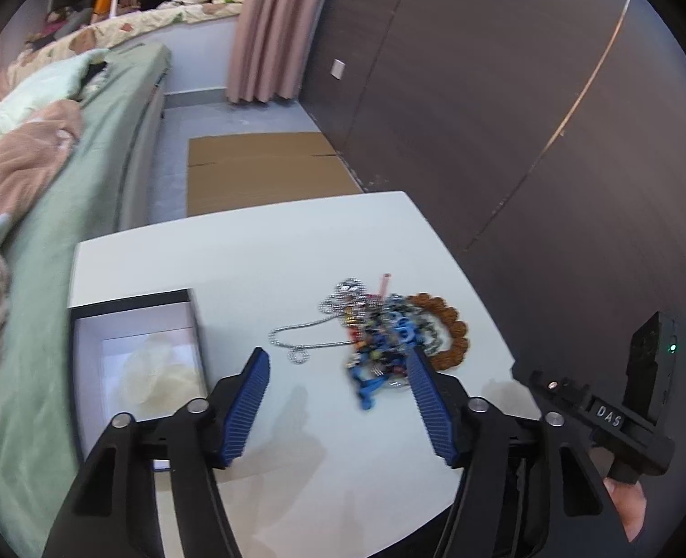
<question>Give the depth of the open box near (133, 304) relative to the camera. In centimetres, please. Answer in JSON.</question>
<answer>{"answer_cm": 15.6}</answer>
<question>Answer this for the image: the white table near (255, 263) closer to the camera than the spot at pixel (403, 176)? Answer in JSON.</question>
<answer>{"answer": true}</answer>
<question>distance from camera to the spot at pixel (189, 123), in centimetres? Answer in JSON.</question>
<answer>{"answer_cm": 113.3}</answer>
